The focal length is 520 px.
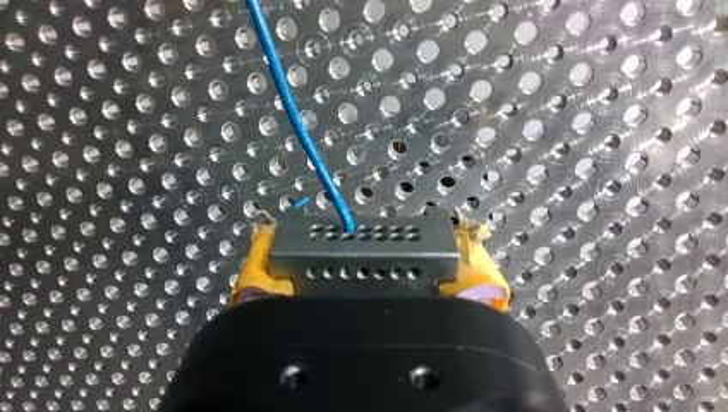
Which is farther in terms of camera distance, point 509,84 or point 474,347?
point 509,84

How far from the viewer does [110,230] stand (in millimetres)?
318

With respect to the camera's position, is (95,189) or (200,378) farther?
(95,189)

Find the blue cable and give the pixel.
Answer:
(294, 115)

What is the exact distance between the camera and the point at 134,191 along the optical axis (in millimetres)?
305

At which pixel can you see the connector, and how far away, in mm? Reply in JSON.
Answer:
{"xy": [366, 246], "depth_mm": 123}

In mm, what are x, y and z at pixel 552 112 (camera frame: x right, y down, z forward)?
(88, -51, 246)

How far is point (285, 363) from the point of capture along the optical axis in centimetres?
7.9

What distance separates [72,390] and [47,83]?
22.1 centimetres

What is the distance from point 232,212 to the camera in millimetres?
299

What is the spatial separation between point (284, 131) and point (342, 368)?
0.21m

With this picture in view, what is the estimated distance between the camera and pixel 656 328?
0.904 ft

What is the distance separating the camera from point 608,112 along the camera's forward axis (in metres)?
0.24

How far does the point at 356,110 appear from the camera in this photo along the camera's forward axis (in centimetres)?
26.4

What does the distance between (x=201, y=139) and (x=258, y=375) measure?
0.23 meters

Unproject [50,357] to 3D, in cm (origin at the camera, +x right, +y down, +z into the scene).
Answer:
(-22.5, 9.8, 37.0)

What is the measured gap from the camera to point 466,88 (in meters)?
0.25

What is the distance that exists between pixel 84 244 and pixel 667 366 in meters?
0.35

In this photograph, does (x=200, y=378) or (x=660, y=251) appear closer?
(x=200, y=378)
